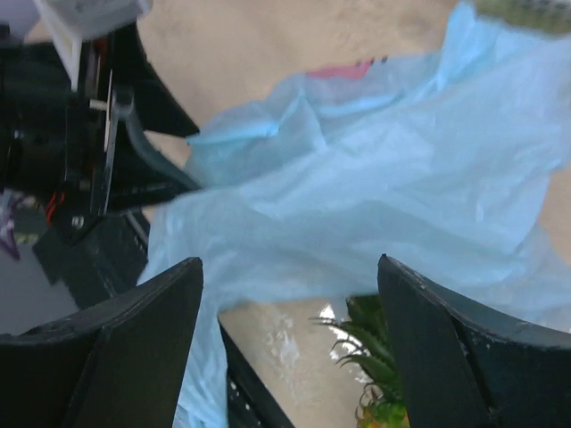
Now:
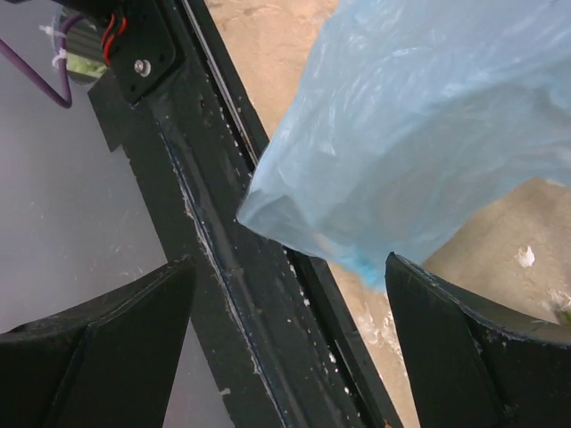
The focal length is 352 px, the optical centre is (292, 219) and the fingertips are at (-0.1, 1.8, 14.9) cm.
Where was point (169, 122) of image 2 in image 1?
[98, 255]
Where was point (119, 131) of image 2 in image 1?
[59, 269]
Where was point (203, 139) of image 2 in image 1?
[124, 259]
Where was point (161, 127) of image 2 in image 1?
[93, 259]
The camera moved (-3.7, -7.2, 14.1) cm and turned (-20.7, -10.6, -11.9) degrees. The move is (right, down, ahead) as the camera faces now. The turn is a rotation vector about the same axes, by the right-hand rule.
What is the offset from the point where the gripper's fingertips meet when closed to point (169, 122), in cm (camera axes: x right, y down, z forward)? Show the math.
Same point in image 1: (98, 255)
Lens distortion: small
Without the rotation = (98, 255) rotated by (20.7, 10.6, 11.9) degrees = (179, 95)
Shift in y = 95 − 122 = -27 px
Pixels from centre = 95 − 219 = -124 px
Depth = (focal length × move down − pixels from centre × move ahead) / shift = (352 × (-7.2) − (-124) × 14.1) / (-27) = (-2534.4 − (-1748.4)) / (-27) = -786 / (-27) = 29.1 cm
Right of the camera = (x − centre x) × depth / focal length = (169 − 292) × 29.1 / 352 = -10.2 cm
Down from the camera = (y − centre y) × depth / focal length = (122 − 219) × 29.1 / 352 = -8.0 cm
Offset = (right, down, depth) − fingertips = (-10.2, -8.0, 29.1) − (-0.1, 1.8, 14.9) = (-10.1, -9.8, 14.2) cm
Between the fingers? no
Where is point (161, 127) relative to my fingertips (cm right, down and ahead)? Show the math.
Same point in image 1: (93, 259)
Lens distortion: small
Without the rotation = (93, 259) rotated by (20.7, 10.6, 11.9) degrees = (175, 98)
Shift in y = 98 − 127 = -29 px
Pixels from centre = 98 − 219 = -121 px
Depth = (focal length × move down − pixels from centre × move ahead) / shift = (352 × (-7.2) − (-121) × 14.1) / (-29) = (-2534.4 − (-1706.1)) / (-29) = -828.3 / (-29) = 28.6 cm
Right of the camera = (x − centre x) × depth / focal length = (161 − 292) × 28.6 / 352 = -10.6 cm
Down from the camera = (y − centre y) × depth / focal length = (127 − 219) × 28.6 / 352 = -7.5 cm
Offset = (right, down, depth) − fingertips = (-10.6, -7.5, 28.6) − (-0.1, 1.8, 14.9) = (-10.5, -9.3, 13.7) cm
Between the fingers? no
